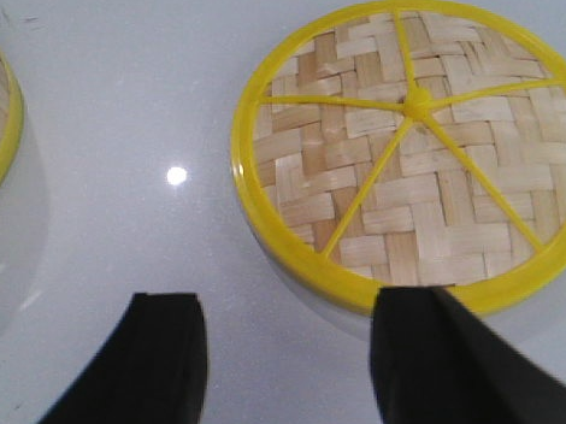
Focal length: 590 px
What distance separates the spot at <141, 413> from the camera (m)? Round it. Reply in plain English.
Looking through the camera, the spot at <141, 413> is about 0.08 metres away.
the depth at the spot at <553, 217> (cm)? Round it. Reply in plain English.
The spot at <553, 217> sits 32 centimetres from the camera.
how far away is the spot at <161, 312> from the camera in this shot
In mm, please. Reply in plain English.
In this image, the depth of the spot at <161, 312> is roughly 103 millimetres.
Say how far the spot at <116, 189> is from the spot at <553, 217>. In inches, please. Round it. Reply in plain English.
In the real scene, the spot at <116, 189> and the spot at <553, 217> are separated by 10 inches, point to point.
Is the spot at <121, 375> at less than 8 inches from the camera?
yes
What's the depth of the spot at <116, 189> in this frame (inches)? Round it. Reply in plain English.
The distance between the lens and the spot at <116, 189> is 15 inches.
